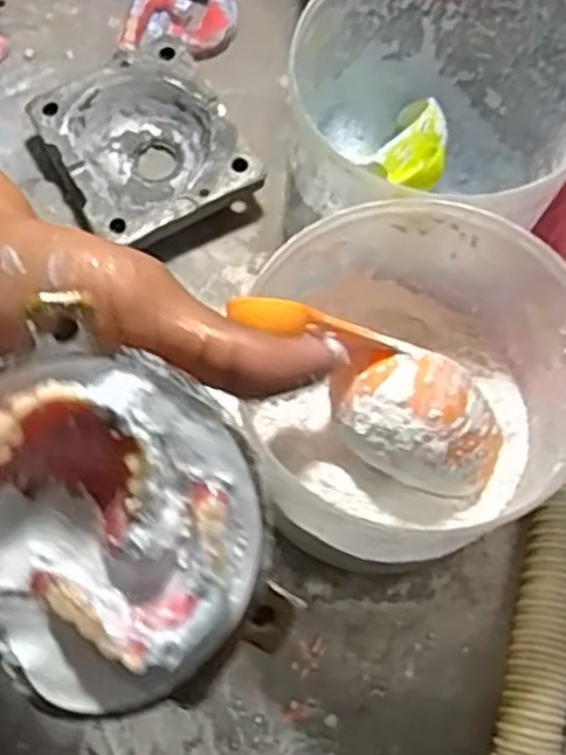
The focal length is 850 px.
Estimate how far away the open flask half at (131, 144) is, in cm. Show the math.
Opposite edges: (60, 191), (223, 104)
Real size ≈ 12.4 cm
Size in pixels = sqrt((223 - 60)^2 + (191 - 104)^2) = 185 px
Depth = focal length * real size / size in pixels = 850 * 12.4 / 185 = 57.0 cm
